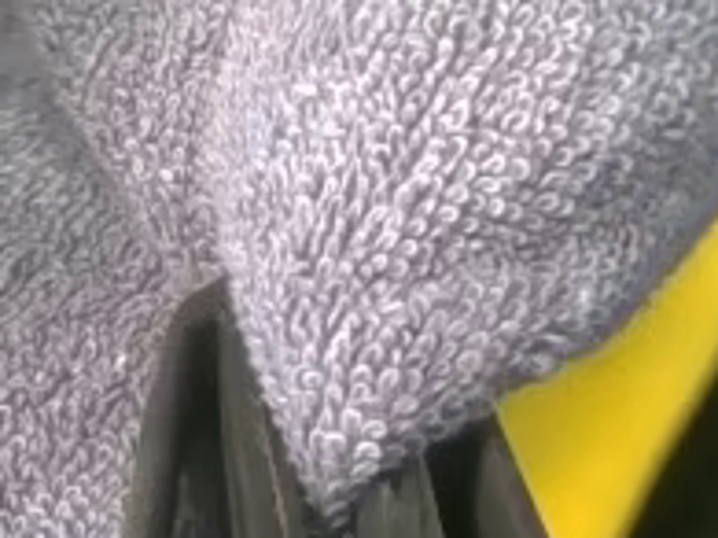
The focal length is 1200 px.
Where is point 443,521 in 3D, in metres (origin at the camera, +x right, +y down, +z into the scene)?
(0.007, 0.021, 0.101)

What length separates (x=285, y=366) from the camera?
0.106 metres

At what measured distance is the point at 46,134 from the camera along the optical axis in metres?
0.146

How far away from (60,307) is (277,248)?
3.7cm

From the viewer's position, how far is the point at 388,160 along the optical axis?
10.7cm

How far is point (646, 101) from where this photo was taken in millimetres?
106

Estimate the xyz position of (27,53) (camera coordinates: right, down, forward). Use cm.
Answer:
(-4.2, -2.7, 15.0)

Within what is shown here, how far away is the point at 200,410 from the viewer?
114 millimetres

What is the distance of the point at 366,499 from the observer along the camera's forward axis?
100 millimetres

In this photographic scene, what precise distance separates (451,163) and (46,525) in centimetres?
5.7

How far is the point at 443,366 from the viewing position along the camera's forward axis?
104 millimetres

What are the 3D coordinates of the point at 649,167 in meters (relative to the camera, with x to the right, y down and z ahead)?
(0.025, -0.008, 0.108)

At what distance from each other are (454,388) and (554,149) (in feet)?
0.072

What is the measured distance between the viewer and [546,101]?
4.16 inches

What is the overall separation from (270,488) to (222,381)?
1.4 centimetres

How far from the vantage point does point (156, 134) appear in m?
0.139
